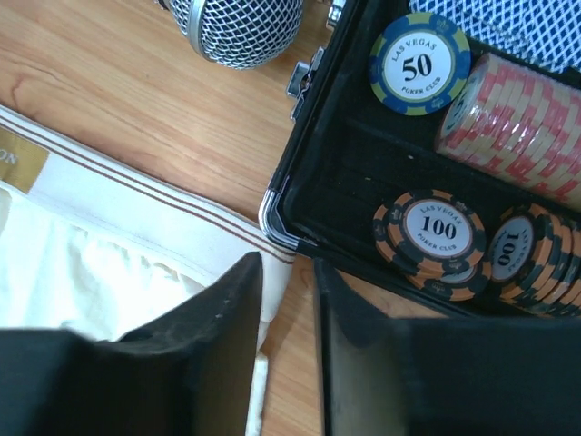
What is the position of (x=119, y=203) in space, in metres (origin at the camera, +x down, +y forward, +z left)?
(-0.007, 0.195, 0.085)

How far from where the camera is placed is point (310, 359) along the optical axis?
0.192 metres

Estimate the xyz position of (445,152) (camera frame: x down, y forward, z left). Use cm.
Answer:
(-2.5, 14.7, -5.9)

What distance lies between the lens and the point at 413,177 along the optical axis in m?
0.166

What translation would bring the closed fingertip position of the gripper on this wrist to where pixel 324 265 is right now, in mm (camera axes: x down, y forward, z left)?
(-2, -26, -12)

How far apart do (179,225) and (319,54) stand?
10.4 centimetres

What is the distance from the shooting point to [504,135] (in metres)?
0.131

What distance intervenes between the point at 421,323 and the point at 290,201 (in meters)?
0.113

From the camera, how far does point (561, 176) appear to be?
0.436 ft

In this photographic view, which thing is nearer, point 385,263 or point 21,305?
point 385,263

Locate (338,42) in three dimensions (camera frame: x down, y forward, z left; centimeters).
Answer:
(-6.4, 14.1, -1.7)

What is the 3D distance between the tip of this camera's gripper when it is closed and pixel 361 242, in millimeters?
33

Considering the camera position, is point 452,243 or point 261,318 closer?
point 452,243

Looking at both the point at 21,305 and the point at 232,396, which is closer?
the point at 232,396

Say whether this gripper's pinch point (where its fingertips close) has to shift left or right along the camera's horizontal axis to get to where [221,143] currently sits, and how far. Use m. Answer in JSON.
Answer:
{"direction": "left", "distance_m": 0.032}

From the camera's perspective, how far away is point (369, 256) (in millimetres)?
154

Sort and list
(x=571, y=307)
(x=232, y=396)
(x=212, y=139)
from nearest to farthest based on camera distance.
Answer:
1. (x=232, y=396)
2. (x=571, y=307)
3. (x=212, y=139)

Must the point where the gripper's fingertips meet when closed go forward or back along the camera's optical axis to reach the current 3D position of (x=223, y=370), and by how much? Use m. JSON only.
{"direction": "back", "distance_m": 0.054}

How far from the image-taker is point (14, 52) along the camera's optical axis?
0.193 metres

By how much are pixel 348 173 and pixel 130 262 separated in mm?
117

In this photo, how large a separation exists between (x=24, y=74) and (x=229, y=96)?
0.103 meters

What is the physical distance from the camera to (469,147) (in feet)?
0.452

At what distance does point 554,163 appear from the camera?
131mm

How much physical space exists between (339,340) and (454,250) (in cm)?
9.5

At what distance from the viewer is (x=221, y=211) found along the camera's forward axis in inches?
7.43

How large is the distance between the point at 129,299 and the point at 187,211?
0.055m

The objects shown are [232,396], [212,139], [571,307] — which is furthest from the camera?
[212,139]
